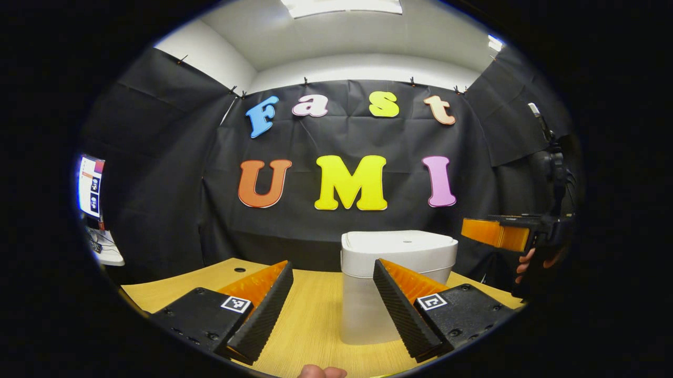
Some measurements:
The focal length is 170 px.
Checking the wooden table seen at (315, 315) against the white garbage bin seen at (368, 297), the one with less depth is the white garbage bin.
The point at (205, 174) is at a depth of 77.3 cm.
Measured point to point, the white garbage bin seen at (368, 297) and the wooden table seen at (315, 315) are 28.4 cm apart.
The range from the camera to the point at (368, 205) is 74.6 cm.
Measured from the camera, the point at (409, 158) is 77.0 cm away.
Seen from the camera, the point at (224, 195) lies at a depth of 77.7 cm.
